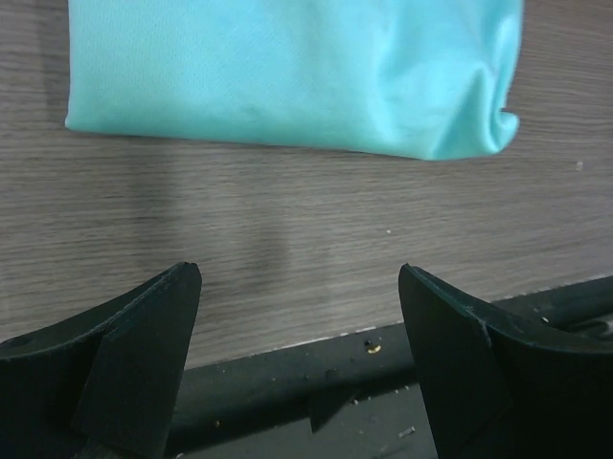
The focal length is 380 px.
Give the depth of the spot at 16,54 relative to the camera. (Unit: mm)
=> around 147 mm
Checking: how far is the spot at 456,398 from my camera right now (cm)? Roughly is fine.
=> around 10 cm
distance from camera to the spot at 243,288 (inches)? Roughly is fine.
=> around 7 in
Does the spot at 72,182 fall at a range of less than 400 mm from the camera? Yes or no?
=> yes
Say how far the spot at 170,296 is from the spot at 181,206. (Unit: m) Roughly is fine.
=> around 0.07 m
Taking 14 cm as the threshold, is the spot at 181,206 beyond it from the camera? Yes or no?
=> yes
